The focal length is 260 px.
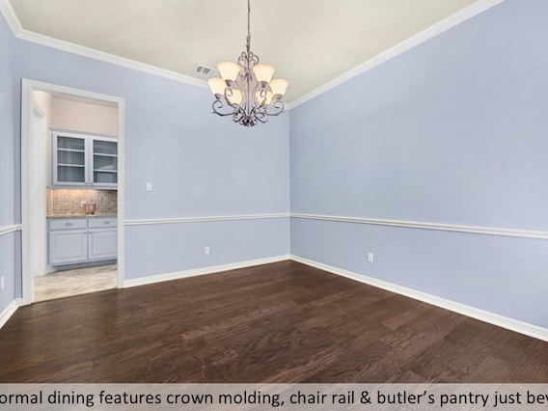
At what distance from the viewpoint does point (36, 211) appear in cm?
388

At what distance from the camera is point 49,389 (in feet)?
5.29

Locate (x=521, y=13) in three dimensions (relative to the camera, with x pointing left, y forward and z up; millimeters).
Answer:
(-2029, 2049, 1567)

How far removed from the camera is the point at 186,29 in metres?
2.69

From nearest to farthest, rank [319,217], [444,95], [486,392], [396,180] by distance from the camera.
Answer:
[486,392]
[444,95]
[396,180]
[319,217]

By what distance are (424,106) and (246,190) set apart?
2.74 metres

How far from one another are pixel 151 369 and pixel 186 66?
3357 mm

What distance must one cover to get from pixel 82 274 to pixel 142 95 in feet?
9.14

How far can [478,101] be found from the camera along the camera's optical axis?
231 centimetres

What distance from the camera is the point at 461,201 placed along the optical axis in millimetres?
2456

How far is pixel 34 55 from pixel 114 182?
7.44ft

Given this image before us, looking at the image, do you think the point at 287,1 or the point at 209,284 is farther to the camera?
the point at 209,284

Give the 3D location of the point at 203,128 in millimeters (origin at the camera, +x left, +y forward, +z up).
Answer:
(1031, 3906, 1129)

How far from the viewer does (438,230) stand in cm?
264

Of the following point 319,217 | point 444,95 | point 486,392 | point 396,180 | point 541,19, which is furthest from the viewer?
point 319,217

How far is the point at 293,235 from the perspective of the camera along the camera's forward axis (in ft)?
15.6

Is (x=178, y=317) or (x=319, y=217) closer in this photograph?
(x=178, y=317)

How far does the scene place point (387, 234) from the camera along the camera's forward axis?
3.15 metres

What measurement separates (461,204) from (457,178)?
26cm

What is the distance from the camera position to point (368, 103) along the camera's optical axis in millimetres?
3352

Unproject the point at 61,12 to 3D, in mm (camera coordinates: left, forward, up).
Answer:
(1958, 2517, 1789)

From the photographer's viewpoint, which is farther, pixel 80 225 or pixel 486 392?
pixel 80 225

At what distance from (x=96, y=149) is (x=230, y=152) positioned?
95.8 inches
